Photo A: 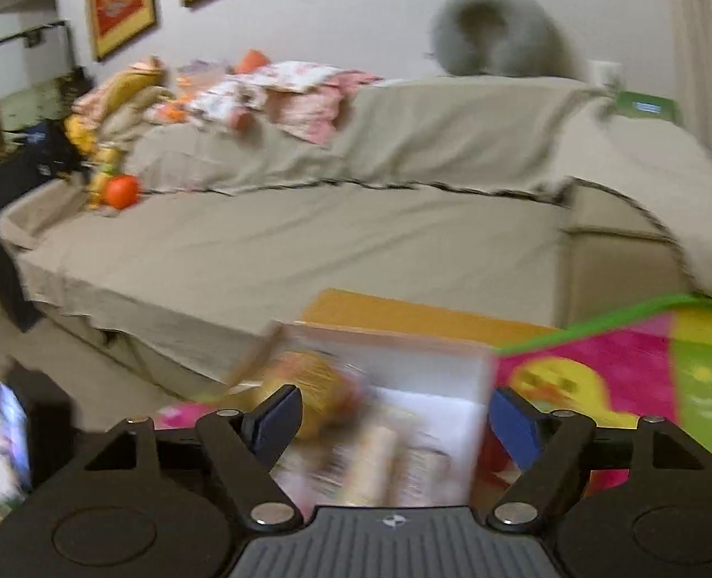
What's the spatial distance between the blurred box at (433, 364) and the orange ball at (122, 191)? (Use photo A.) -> 62.8 inches
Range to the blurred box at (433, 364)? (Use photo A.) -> 12.8 inches
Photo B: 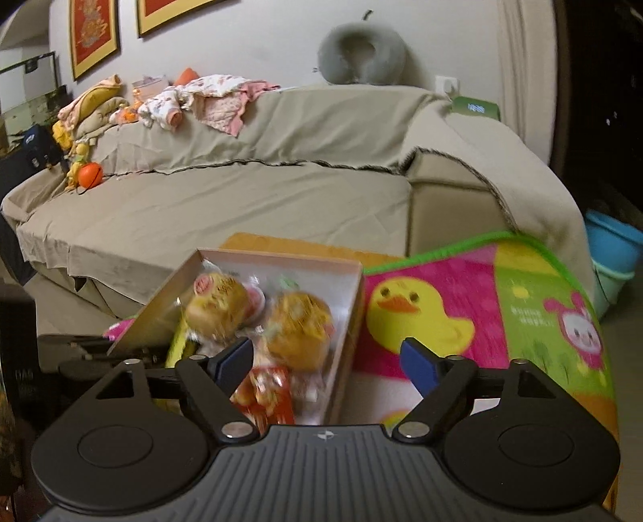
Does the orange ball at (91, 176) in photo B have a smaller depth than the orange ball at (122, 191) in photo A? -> yes
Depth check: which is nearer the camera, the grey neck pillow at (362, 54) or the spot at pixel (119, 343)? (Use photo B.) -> the spot at pixel (119, 343)
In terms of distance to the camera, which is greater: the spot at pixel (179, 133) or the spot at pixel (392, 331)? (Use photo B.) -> the spot at pixel (179, 133)
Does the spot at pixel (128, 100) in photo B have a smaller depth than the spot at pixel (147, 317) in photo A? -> no
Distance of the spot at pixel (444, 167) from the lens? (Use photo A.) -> 39.3 inches
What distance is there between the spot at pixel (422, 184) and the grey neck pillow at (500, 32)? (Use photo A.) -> 18.9 inches
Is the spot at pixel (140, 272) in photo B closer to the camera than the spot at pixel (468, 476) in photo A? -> no
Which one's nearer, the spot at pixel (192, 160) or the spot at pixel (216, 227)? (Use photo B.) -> the spot at pixel (216, 227)
